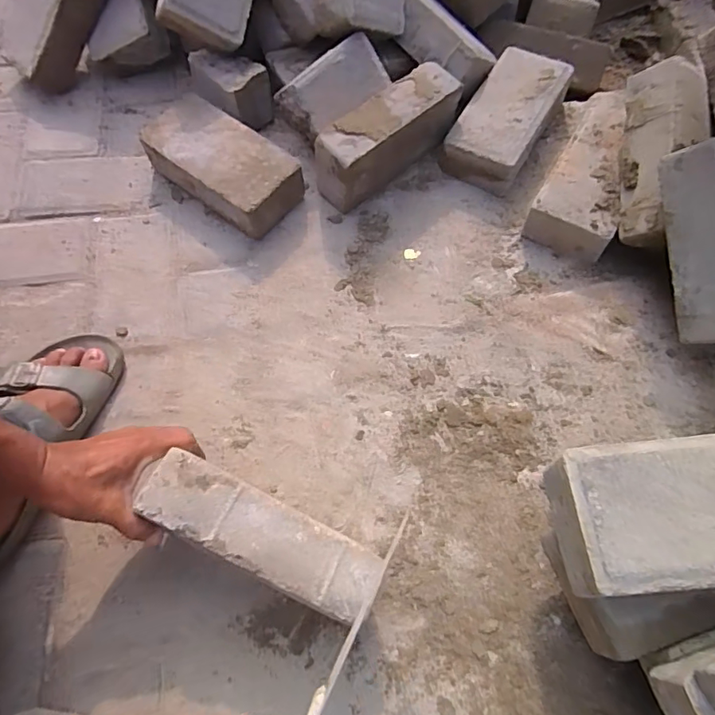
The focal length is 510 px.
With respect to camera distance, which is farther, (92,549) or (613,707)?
(92,549)

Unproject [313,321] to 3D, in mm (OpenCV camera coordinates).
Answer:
(-56, -46, 642)

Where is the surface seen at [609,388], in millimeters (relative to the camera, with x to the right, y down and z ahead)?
(293, 37, 592)

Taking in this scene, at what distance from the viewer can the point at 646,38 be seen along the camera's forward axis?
2.871 feet

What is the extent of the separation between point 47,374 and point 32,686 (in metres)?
0.297

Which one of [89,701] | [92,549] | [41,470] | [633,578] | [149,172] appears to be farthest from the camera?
[149,172]

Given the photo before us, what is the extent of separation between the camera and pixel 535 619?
19.80 inches

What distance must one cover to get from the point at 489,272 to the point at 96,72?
66.0 centimetres

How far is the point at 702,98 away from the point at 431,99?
0.313 m

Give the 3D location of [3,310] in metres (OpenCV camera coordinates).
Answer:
(-0.434, -0.057, 0.623)

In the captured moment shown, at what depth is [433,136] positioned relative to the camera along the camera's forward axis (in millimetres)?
706

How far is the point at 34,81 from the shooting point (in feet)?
2.488

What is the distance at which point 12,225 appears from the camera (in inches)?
26.50

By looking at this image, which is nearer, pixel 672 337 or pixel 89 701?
pixel 89 701

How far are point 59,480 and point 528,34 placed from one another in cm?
85.7

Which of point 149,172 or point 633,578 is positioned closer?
point 633,578

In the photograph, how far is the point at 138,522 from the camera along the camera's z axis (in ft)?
1.360

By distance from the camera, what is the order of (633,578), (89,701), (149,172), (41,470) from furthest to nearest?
(149,172), (89,701), (41,470), (633,578)

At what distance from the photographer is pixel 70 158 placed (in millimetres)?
726

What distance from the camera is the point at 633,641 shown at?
38.8cm

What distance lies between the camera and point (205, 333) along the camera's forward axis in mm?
629

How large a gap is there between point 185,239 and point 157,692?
0.519 metres

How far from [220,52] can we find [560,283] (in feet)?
1.846
